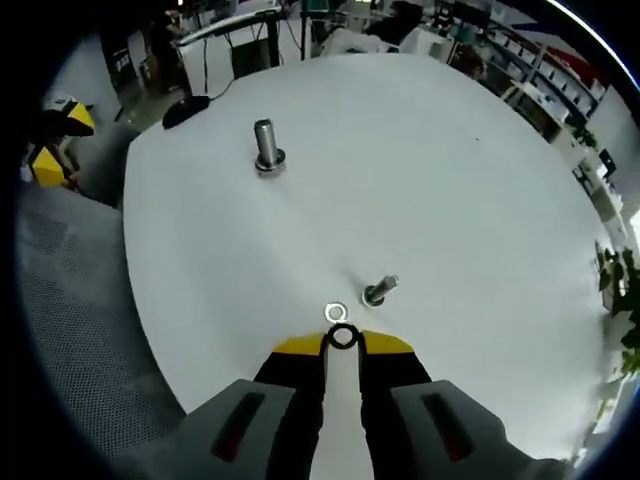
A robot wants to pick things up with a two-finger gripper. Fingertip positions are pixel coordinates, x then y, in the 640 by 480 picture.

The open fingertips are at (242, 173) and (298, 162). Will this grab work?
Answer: No

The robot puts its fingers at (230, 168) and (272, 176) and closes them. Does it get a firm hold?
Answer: No

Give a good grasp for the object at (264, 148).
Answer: [[250, 160], [284, 132]]

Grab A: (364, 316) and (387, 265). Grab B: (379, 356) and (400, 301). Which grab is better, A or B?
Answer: A

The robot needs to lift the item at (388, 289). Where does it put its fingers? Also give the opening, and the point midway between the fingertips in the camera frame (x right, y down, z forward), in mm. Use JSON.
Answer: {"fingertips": [[355, 307], [401, 274]], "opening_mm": 44, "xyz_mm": [35, 38, 151]}

